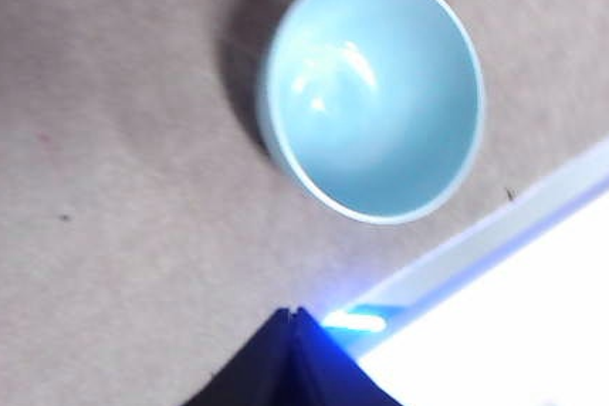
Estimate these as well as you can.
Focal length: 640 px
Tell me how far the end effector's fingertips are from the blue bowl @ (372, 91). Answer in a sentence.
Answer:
Measured at the fingertips, my distance to the blue bowl @ (372, 91) is 253mm.
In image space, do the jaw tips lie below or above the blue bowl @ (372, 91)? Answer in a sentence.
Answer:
In the photo, the jaw tips are below the blue bowl @ (372, 91).
